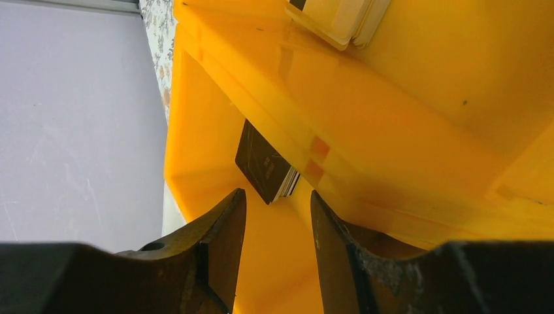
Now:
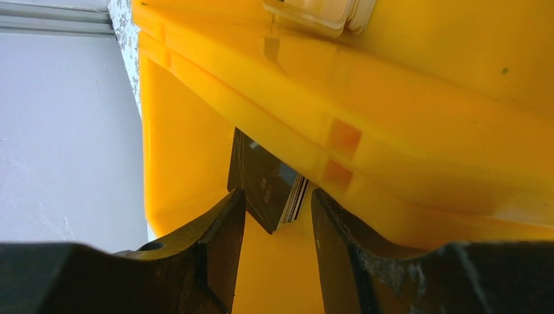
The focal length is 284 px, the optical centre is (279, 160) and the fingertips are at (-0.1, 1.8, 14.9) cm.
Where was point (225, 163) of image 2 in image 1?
[235, 140]
